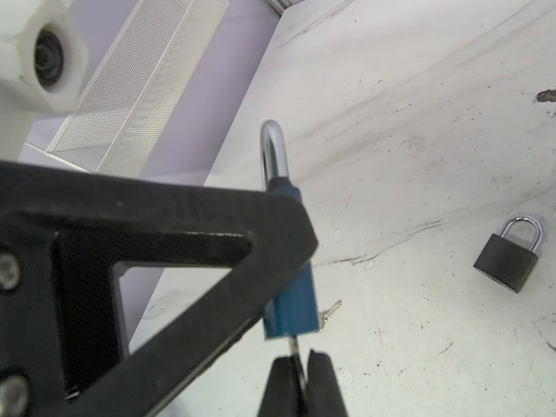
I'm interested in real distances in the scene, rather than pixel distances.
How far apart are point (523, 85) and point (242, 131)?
44.1 centimetres

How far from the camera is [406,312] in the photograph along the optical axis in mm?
298

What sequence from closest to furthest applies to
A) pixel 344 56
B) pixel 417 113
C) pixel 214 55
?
pixel 417 113 < pixel 344 56 < pixel 214 55

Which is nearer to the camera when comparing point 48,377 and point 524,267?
point 48,377

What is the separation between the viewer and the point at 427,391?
10.47 inches

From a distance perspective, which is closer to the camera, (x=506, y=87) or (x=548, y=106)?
(x=548, y=106)

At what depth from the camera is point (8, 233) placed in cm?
7.3

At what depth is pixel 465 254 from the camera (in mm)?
280

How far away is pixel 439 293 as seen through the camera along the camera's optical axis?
28.4 cm

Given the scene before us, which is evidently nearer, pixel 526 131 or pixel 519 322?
pixel 519 322

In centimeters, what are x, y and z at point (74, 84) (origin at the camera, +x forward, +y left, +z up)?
(13.5, 7.6, 4.4)

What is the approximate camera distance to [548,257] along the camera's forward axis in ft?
0.783

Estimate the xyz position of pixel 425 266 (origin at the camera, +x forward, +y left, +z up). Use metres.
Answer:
(0.301, -0.126, -0.045)

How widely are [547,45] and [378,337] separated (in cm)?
28.3

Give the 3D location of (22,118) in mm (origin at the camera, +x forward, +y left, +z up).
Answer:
(127, 89, 30)

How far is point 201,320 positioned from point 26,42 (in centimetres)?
9.8

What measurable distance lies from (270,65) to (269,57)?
0.030 metres

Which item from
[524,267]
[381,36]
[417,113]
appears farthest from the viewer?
[381,36]

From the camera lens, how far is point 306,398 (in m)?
0.081

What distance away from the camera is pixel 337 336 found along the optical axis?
337 mm

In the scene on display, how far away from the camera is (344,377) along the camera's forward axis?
1.042 ft

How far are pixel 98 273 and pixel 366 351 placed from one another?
0.822 ft

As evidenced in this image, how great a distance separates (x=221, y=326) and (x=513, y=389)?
23.8cm
